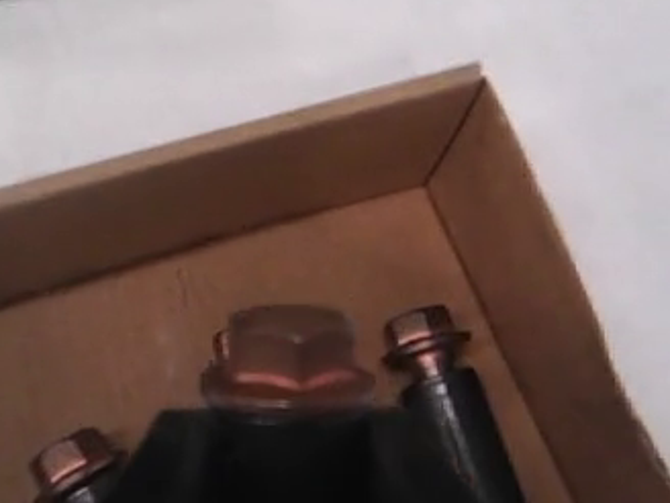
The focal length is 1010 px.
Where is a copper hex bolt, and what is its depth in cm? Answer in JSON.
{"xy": [284, 358], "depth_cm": 11.0}
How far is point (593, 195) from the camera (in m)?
0.326
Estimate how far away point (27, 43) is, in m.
0.313
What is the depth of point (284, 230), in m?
0.298
